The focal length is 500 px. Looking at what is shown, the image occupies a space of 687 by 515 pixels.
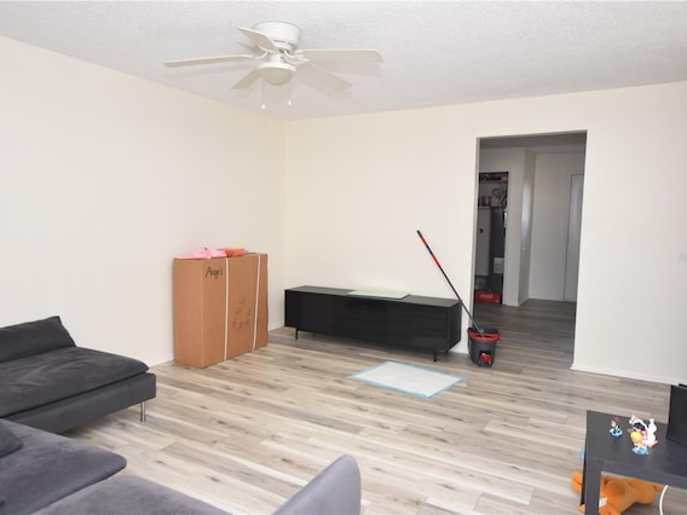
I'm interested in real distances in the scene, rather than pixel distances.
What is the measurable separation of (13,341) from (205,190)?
226 cm

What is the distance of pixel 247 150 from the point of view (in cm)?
544

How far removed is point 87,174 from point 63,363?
1.55 m

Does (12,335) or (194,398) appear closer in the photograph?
(12,335)

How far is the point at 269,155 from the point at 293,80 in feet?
5.68

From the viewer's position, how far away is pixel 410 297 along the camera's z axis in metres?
5.17

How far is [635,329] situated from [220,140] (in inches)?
169

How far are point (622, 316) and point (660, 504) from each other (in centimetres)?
248

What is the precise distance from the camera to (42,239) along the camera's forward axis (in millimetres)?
3568

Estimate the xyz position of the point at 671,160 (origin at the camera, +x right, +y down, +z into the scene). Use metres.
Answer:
(2.75, -0.82, 4.20)

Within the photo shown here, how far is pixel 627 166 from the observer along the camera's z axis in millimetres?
4364

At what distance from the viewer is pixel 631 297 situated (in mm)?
4412

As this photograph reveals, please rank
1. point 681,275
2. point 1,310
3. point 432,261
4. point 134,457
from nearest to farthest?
point 134,457
point 1,310
point 681,275
point 432,261

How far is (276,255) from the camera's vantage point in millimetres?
6037

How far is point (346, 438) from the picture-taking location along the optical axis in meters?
3.16

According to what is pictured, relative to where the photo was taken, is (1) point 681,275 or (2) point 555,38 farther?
(1) point 681,275

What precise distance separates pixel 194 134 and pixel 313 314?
2.23 m

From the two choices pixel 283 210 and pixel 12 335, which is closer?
pixel 12 335

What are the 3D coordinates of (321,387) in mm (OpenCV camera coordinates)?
(-185, 1066, 4060)

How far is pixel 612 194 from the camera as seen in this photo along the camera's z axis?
4.43m

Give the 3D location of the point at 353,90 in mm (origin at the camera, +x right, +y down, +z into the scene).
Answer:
(91, -1506, 4455)

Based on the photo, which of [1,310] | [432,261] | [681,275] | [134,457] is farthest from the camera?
[432,261]

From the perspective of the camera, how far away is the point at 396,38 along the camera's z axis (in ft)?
10.3
